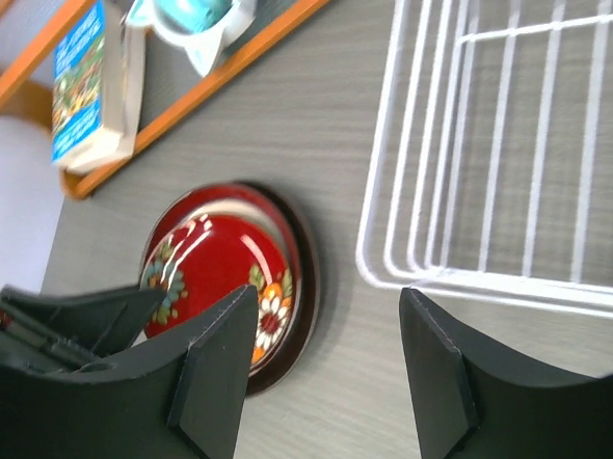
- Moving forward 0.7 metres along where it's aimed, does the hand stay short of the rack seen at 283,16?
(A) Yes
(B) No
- (B)
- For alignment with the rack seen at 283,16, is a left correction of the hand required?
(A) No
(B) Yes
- (B)
